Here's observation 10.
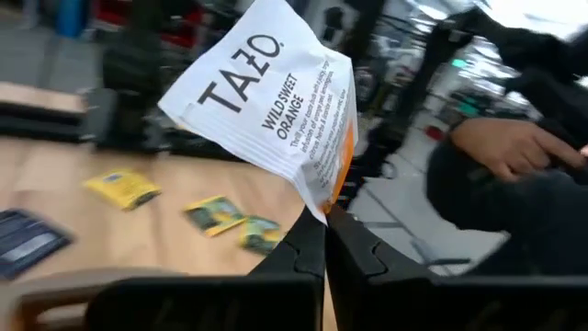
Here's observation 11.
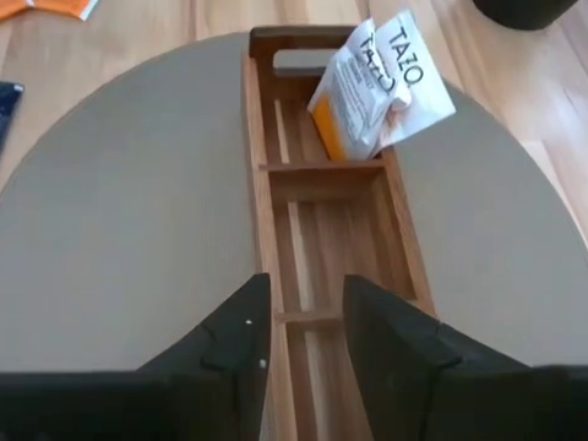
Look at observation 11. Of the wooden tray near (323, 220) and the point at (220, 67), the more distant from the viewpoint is the point at (220, 67).
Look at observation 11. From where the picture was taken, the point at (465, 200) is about 27 cm away.
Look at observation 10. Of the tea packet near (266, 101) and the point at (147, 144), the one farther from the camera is the point at (147, 144).
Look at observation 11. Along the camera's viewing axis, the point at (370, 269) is 23 cm out.
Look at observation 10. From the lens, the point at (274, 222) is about 47 cm away.
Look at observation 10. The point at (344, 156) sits 10 cm from the camera.
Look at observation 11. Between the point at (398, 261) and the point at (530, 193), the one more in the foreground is the point at (398, 261).
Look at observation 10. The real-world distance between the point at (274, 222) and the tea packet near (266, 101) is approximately 40 cm.
